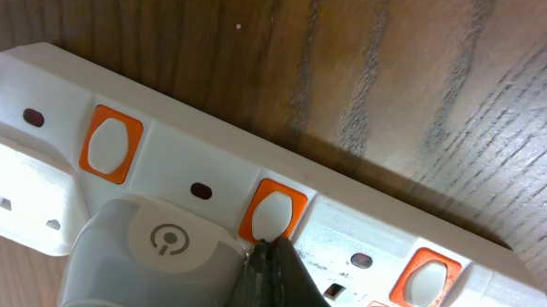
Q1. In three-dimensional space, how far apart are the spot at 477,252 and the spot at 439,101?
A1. roughly 5.2 centimetres

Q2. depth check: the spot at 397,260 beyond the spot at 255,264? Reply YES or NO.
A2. YES

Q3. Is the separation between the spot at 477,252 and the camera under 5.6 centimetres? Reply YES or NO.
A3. NO

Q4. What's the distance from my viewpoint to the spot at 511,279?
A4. roughly 9.8 centimetres

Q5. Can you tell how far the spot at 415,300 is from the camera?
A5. roughly 9.9 centimetres

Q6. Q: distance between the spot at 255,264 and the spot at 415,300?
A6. roughly 5.9 centimetres

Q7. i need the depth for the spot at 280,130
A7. roughly 10.2 centimetres

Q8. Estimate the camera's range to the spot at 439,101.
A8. roughly 9.0 centimetres

